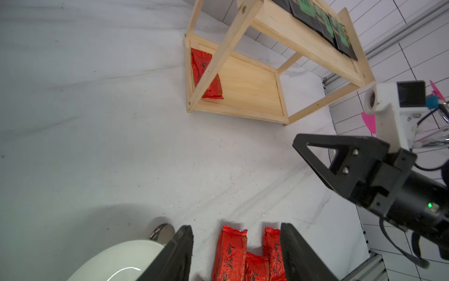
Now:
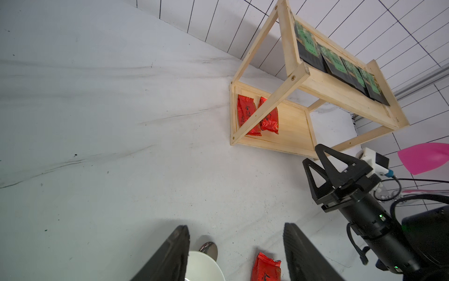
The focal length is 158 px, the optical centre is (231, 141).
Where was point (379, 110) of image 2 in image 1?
[347, 64]
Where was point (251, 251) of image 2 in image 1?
[215, 225]
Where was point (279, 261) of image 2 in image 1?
[246, 230]
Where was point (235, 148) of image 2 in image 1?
[195, 117]
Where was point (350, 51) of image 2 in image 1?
[322, 1]
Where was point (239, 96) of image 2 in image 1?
[193, 50]
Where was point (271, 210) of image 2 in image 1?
[238, 180]
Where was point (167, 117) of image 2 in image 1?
[96, 80]
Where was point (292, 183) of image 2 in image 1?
[261, 151]
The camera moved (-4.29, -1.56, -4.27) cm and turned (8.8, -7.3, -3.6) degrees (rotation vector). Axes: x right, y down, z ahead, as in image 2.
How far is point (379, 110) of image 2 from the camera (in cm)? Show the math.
In image 1: (347, 64)
Lens distortion: small, but non-square pixels can throw off triangulation
Depth by eye ≈ 32.9 cm
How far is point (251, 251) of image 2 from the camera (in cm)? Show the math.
In image 1: (215, 225)
Lens distortion: small, but non-square pixels can throw off triangulation
Depth by eye ≈ 31.2 cm
